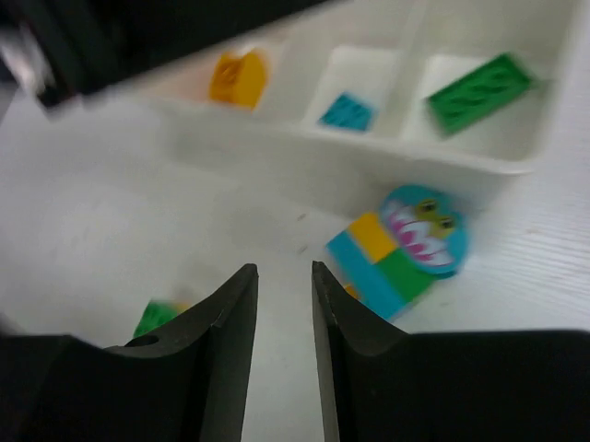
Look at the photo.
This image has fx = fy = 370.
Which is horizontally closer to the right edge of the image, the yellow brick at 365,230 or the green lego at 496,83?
the green lego

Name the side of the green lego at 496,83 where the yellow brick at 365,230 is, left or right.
left

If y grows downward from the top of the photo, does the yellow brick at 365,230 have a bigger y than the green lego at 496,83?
yes

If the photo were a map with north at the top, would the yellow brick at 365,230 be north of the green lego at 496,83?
no

